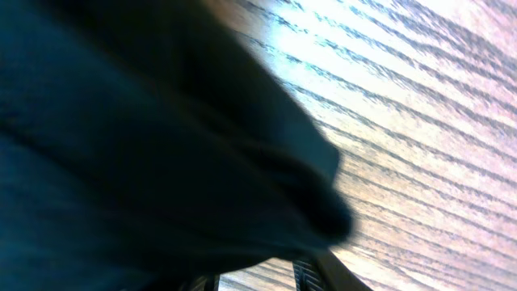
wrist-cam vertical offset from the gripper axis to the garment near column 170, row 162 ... 2.7 centimetres up
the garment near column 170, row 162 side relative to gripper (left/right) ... left
